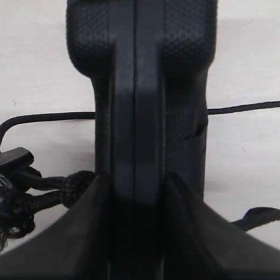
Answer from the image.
Query: Let me know the depth of the spot at (19,72). Use mm.
Result: 326 millimeters
Query: Let me know the depth of the spot at (17,75). Use mm.
Result: 327 millimeters
Query: Let me know the depth of the case at (142,88). Use mm.
Result: 105 millimeters
Query: Let me know the depth of the spot at (46,221). Use mm.
Result: 338 millimeters
Query: Let me know the depth of the spot at (251,19). Use mm.
Result: 302 millimeters
